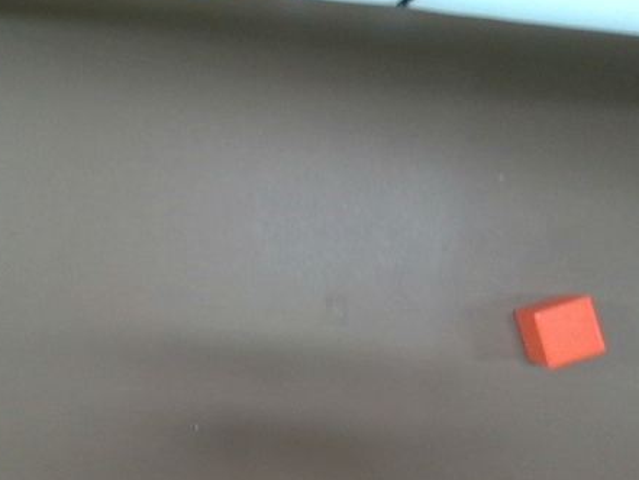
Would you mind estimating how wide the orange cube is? 6.2 cm or so.
